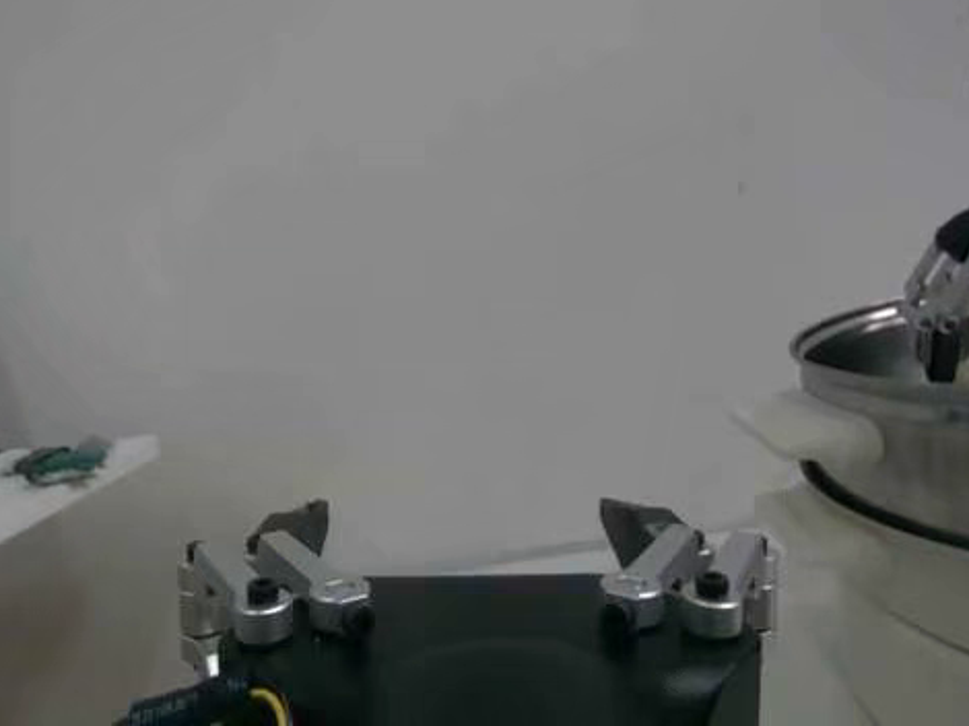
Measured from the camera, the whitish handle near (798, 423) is 35 centimeters away.
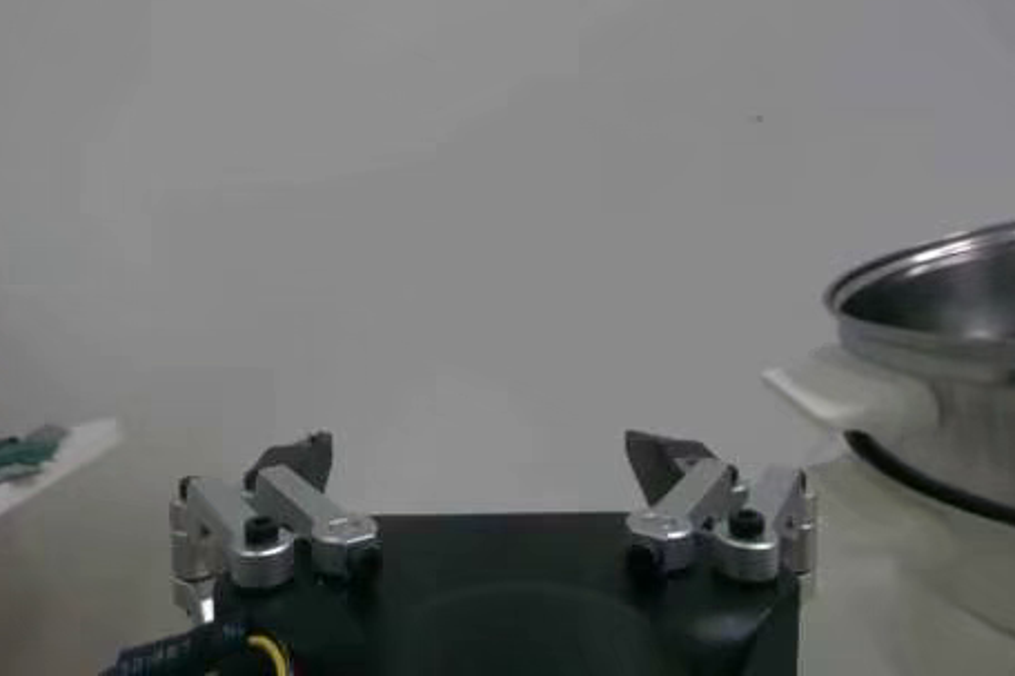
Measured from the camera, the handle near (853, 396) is 31 centimeters away.
